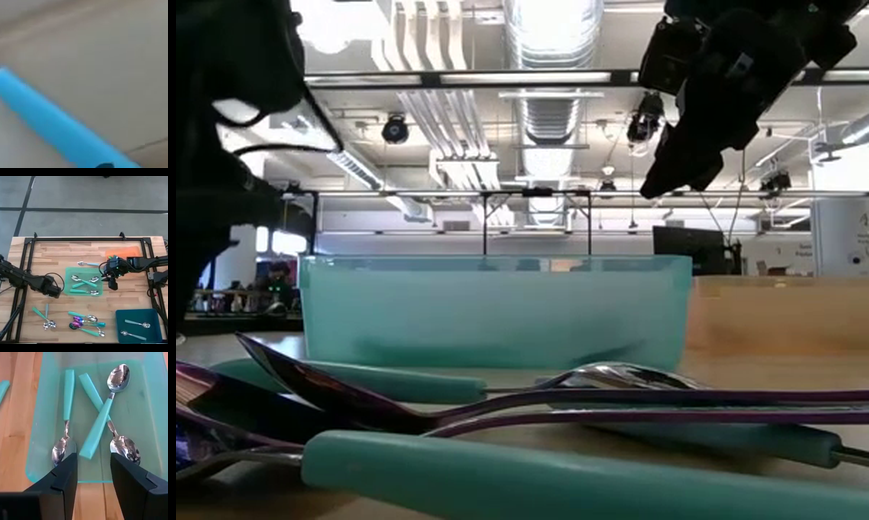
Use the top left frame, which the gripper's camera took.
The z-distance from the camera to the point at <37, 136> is 13 cm.
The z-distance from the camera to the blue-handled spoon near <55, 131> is 12 cm.
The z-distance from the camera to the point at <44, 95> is 12 cm.
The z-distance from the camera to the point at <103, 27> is 12 cm.
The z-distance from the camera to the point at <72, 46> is 12 cm.
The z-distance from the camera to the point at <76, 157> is 12 cm.
